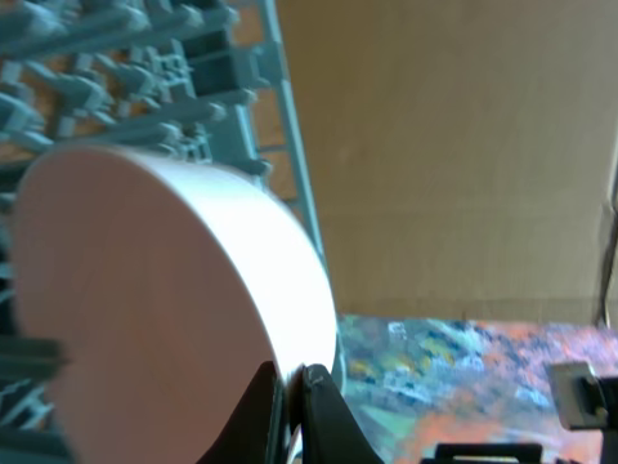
Check whether the distance from the camera to the spot at <613, 59> is below 80 cm. Yes.
how far is it the spot at <532, 347> to the spot at <295, 66>
Roughly is fine. 62 cm.
Measure the spot at <1, 182> to the spot at <613, 59>, straight line. Roughly is fine. 61 cm.
Looking at this photo, what's the depth of the spot at <1, 182>? Roughly is fine. 18 cm.
Estimate how far the spot at <541, 290> lies from the spot at <365, 40> in the physical scene. Roughly is fine. 47 cm.
how far away is the spot at <532, 347> from the camera in this shot
Roughly is fine. 75 cm.
